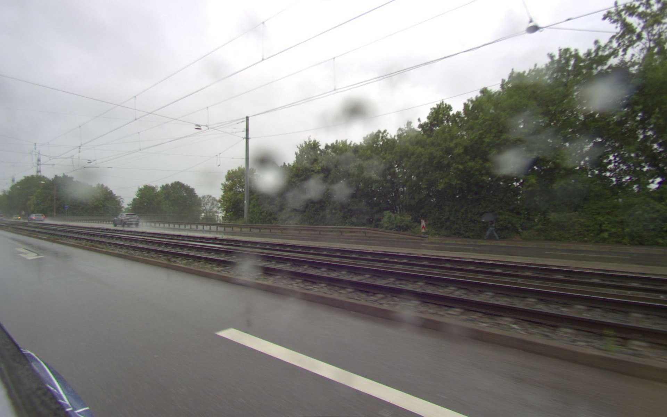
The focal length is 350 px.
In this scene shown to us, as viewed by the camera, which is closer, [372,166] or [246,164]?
[372,166]

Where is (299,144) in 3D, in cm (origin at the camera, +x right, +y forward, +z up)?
(-298, 3545, 625)

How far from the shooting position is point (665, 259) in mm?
17519

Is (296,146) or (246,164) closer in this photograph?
(296,146)

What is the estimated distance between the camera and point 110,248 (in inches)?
527

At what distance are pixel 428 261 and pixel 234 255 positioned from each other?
6.24 metres

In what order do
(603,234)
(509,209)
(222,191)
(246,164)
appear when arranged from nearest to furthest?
(603,234) < (509,209) < (246,164) < (222,191)

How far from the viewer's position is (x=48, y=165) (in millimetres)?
31386

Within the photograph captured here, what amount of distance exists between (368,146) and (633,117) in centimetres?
1876

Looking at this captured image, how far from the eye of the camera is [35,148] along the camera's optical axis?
31089 mm

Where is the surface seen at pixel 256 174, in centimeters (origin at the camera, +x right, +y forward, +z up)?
(-919, 4444, 403)

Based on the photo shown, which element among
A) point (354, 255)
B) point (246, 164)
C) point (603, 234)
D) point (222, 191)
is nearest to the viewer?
point (354, 255)

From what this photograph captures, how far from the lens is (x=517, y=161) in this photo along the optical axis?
817 inches

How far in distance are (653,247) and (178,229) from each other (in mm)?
38831

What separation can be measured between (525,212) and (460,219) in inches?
153

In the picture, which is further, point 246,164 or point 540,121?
point 246,164

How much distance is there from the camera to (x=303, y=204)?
3229 cm

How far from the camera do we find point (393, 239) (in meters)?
22.5

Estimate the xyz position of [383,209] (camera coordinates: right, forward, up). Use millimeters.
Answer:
(4682, 29523, -130)

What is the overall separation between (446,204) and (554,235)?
668cm

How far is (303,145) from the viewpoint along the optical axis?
1429 inches

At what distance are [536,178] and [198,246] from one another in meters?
18.5

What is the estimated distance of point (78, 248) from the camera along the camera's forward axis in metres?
14.7
